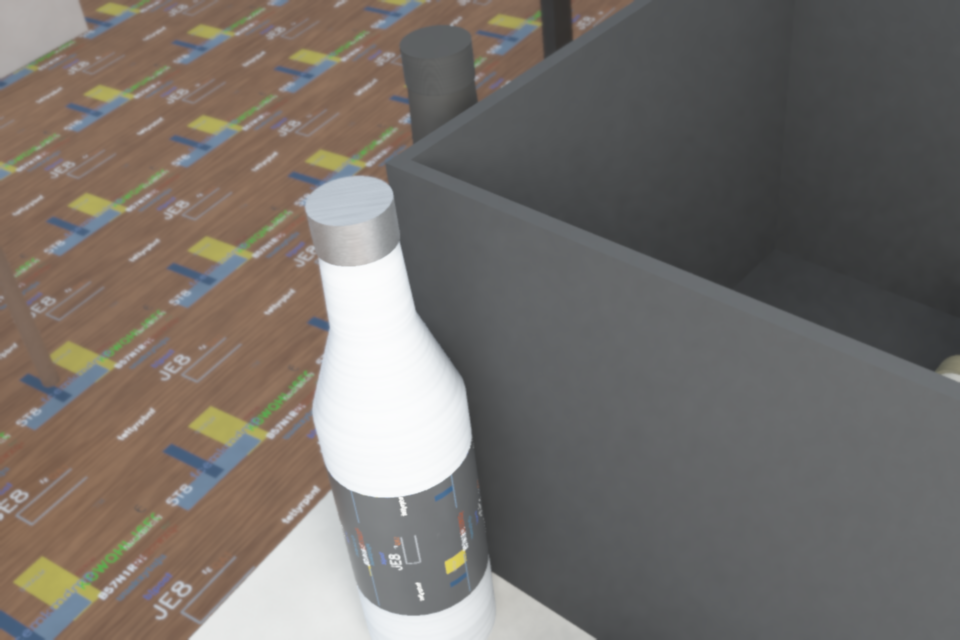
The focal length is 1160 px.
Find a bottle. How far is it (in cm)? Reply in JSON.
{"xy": [395, 431], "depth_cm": 42.7}
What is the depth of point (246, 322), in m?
1.941
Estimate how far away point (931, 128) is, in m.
0.605
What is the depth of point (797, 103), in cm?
65.2
